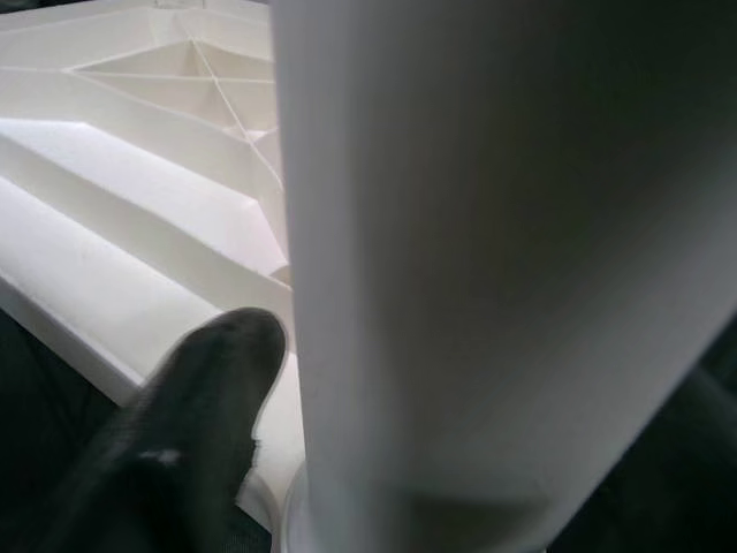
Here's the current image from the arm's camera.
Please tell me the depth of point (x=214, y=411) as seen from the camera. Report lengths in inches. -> 2.5 inches
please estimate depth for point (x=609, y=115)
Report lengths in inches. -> 1.6 inches
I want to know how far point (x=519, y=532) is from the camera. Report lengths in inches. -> 2.5 inches
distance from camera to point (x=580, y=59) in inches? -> 1.6 inches
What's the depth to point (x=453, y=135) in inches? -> 1.8 inches
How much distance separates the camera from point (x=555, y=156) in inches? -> 1.7 inches
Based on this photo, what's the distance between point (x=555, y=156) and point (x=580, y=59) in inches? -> 0.3 inches
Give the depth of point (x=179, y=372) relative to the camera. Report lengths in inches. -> 2.5 inches
